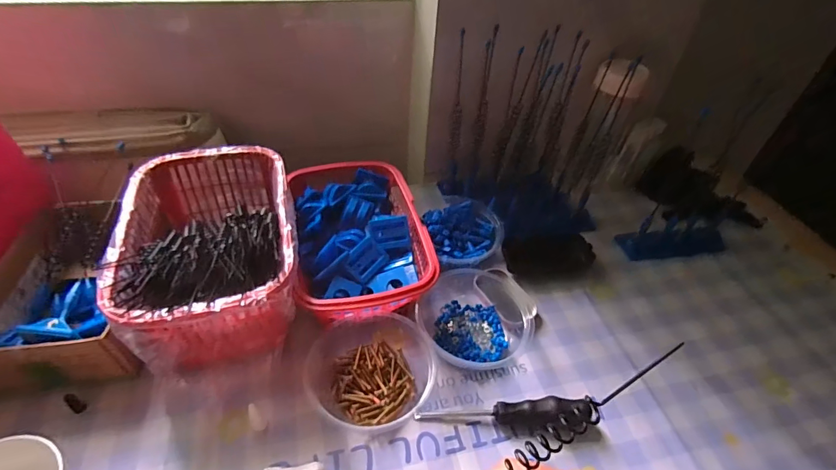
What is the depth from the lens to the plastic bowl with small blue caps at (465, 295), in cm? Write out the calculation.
Opposite edges: (416, 319), (535, 319)
True size across the line of sight ~ 12.8 cm
Size in pixels = 535 - 416 = 119 px
Focal length ~ 420 px
Distance = focal length * true size / size in pixels = 420 * 12.8 / 119 = 45.2 cm
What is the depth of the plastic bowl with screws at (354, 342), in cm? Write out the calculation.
Opposite edges: (303, 373), (436, 373)
True size across the line of sight ~ 12.6 cm
Size in pixels = 436 - 303 = 133 px
Distance = focal length * true size / size in pixels = 420 * 12.6 / 133 = 39.8 cm
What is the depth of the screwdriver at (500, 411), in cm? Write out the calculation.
Opposite edges: (413, 416), (597, 410)
True size across the line of sight ~ 16.6 cm
Size in pixels = sqrt((597 - 413)**2 + (416 - 410)**2) = 184 px
Distance = focal length * true size / size in pixels = 420 * 16.6 / 184 = 37.9 cm
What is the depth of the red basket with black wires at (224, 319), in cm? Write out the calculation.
Opposite edges: (197, 148), (197, 367)
True size across the line of sight ~ 23.0 cm
Size in pixels = 367 - 148 = 219 px
Distance = focal length * true size / size in pixels = 420 * 23.0 / 219 = 44.1 cm
